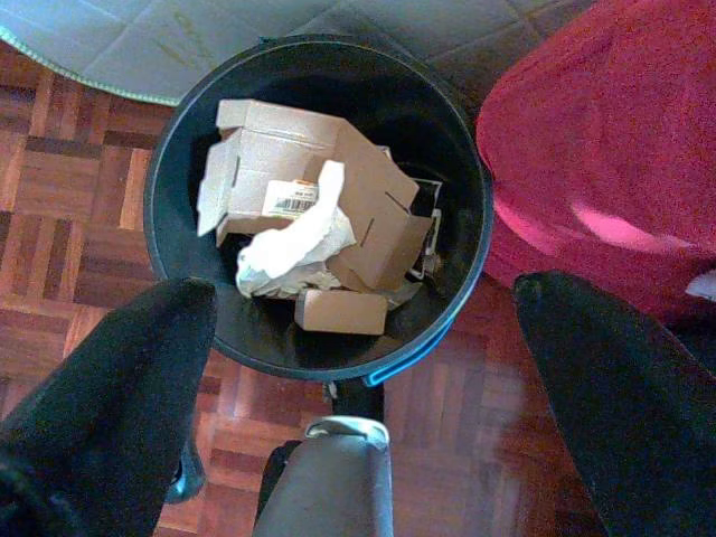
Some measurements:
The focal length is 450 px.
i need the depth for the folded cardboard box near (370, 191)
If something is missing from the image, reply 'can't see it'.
~0.432m
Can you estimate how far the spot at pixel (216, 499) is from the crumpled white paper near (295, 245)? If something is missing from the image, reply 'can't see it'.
~0.443m
